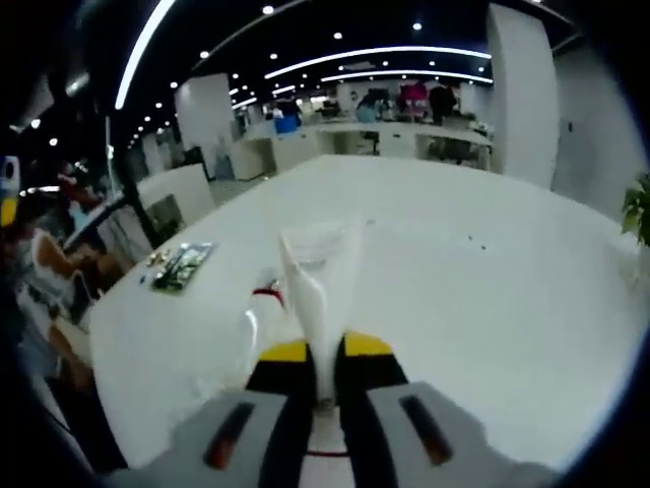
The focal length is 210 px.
Input: How far away does pixel x=226, y=99 sit from the point where this was shot?
Output: ~11.8 ft
Input: Camera-wise, pixel x=197, y=137 or pixel x=468, y=188, which is closer?
Output: pixel x=468, y=188
Input: How much more distant than pixel x=314, y=149 is pixel x=237, y=165?
Output: ~3.0 ft
Input: From where this photo was taken, how far away is pixel x=478, y=298?
Output: ~0.7 ft
Input: Estimate the camera's range to pixel x=209, y=342.
Output: ~0.7 ft
